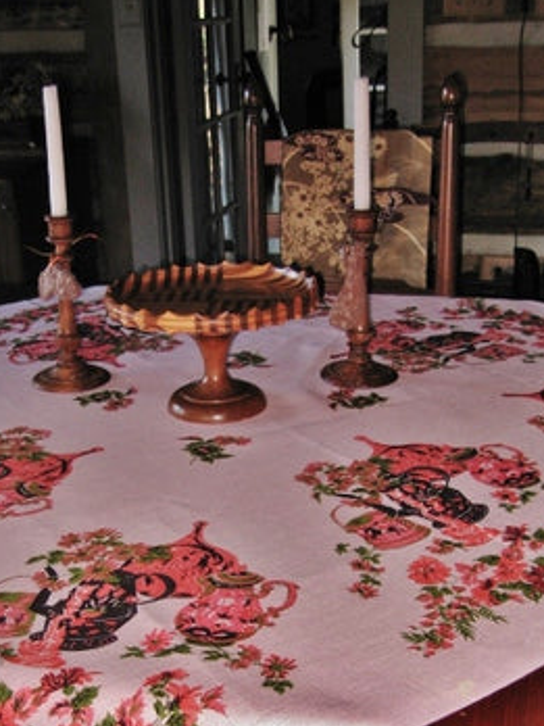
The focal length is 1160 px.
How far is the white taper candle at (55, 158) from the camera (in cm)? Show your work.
Edge pixels: (50, 84), (59, 217)
True span ≈ 17.9 cm
Span in pixels = √((59 - 50)² + (217 - 84)²) = 133 px
Distance from the camera = focal length × true span / span in pixels = 1160 × 17.9 / 133 = 156.1 cm
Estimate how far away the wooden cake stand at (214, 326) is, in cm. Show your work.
Edge pixels: (105, 300), (321, 300)
True span ≈ 28.1 cm
Span in pixels = 321 - 105 = 216 px
Distance from the camera = focal length × true span / span in pixels = 1160 × 28.1 / 216 = 150.9 cm
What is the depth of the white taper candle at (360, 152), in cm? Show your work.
Edge pixels: (362, 76), (361, 212)
True span ≈ 17.5 cm
Span in pixels = √((362 - 361)² + (212 - 76)²) = 136 px
Distance from the camera = focal length × true span / span in pixels = 1160 × 17.5 / 136 = 149.3 cm
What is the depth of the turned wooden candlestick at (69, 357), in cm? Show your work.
Edge pixels: (67, 215), (54, 393)
True span ≈ 24.8 cm
Span in pixels = √((67 - 54)² + (393 - 215)²) = 178 px
Distance from the camera = focal length × true span / span in pixels = 1160 × 24.8 / 178 = 161.6 cm
